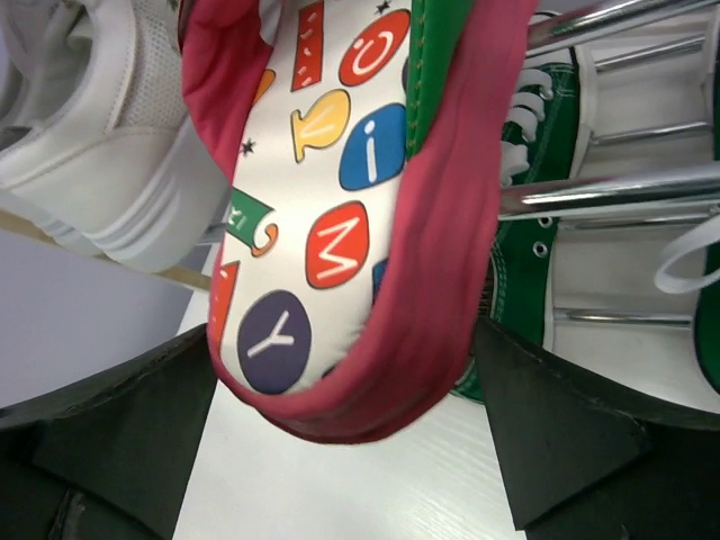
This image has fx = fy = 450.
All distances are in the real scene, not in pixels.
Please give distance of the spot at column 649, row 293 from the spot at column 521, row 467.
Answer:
20.4 cm
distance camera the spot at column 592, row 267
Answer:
28.3 cm
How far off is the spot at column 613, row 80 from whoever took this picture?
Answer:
30.6 cm
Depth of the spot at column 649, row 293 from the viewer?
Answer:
26.0 cm
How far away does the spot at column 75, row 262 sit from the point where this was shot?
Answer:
49.0 cm
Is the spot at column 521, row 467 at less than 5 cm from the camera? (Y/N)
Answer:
N
